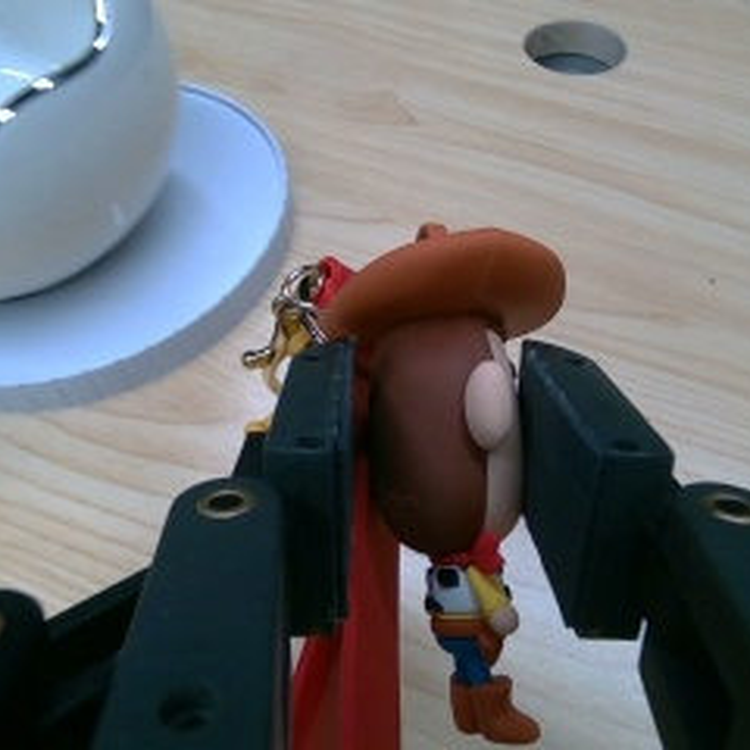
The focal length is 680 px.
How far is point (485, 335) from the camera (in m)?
0.098
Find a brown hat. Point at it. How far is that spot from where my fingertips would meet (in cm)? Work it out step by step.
Where the fingertips would meet: pixel (433, 414), depth ≈ 11.2 cm
Brown hat: pixel (479, 273), depth ≈ 9.6 cm
Ahead = object depth - fingertip depth = 9.6 - 11.2 = -1.6 cm
Right of the fingertips ≈ 0.5 cm
Down from the fingertips ≈ -2.1 cm
Distance = √(ahead² + right² + down²) = √((-1.6)² + 0.5² + (-2.1)²) = 2.7 cm
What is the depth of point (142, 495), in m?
0.203
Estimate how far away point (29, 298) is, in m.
0.232
